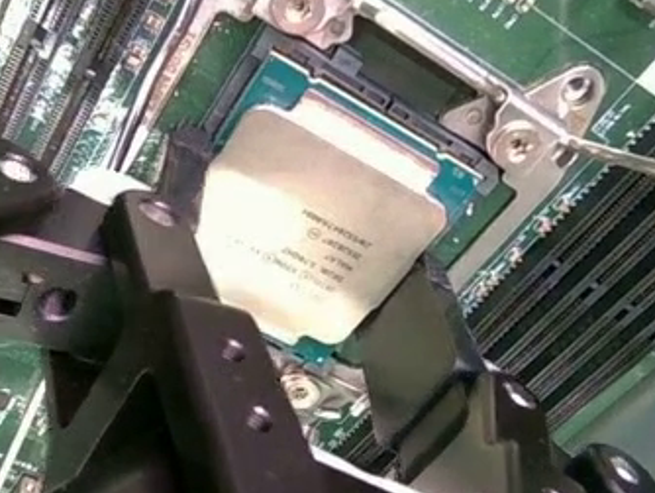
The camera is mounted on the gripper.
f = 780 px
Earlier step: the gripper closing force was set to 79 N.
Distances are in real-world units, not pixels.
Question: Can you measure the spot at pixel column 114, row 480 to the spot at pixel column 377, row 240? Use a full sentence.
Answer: The Euclidean distance from the spot at pixel column 114, row 480 to the spot at pixel column 377, row 240 measures 8.6 centimetres.

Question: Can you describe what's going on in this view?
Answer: A processor with a shiny metal lid is at the center, above a green circuit board. Dark gripper parts reach in from the bottom on both sides of it. Rows of long dark slots and some metal brackets with screws surround the area.

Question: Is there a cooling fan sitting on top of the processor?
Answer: No, the top of the processor is uncovered.

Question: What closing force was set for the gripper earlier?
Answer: The gripper closing force was set to 79 N.

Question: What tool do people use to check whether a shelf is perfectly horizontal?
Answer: A spirit level

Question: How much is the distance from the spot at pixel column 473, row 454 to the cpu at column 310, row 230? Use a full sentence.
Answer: The vector from the spot at pixel column 473, row 454 to the cpu at column 310, row 230 has a length of 5.3 centimetres.

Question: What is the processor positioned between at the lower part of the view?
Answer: It is between the dark jaws of the gripper.

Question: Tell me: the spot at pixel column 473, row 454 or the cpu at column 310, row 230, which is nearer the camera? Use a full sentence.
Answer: Of the spot at pixel column 473, row 454 and the cpu at column 310, row 230, the shallower in depth is the spot at pixel column 473, row 454.

